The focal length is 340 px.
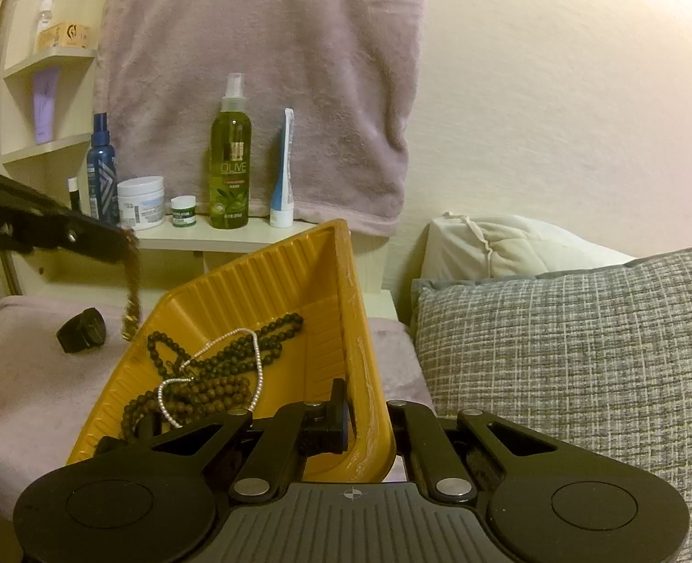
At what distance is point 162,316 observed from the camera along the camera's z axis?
0.295 meters

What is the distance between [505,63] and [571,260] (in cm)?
27.6

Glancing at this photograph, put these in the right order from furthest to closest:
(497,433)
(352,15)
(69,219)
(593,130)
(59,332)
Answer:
(593,130), (352,15), (59,332), (69,219), (497,433)

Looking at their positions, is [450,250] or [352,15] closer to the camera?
[352,15]

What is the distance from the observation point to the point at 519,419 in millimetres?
220

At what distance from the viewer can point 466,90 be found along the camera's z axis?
383 millimetres

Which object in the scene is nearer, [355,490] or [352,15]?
[355,490]

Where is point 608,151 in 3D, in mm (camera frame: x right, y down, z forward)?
(417, -219, 411)

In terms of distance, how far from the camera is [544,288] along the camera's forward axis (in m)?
0.277

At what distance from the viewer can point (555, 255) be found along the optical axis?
1.087 feet

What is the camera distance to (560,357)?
224 millimetres

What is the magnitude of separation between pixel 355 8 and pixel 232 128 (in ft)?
0.641

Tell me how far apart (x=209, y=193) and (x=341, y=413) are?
0.341m

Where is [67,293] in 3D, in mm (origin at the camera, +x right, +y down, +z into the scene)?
(-415, 9, 395)

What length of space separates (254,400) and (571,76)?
0.565 m

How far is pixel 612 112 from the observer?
0.379m

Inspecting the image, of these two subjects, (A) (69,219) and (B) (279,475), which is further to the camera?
(A) (69,219)

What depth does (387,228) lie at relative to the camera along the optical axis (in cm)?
41.8

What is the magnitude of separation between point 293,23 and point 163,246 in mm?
288

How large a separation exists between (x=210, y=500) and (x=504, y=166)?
49.5 centimetres

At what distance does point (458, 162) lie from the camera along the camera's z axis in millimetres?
429

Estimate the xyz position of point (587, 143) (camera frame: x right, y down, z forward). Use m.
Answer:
(0.367, -0.221, 0.408)

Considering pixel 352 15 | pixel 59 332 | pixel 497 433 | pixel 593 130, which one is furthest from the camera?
pixel 593 130
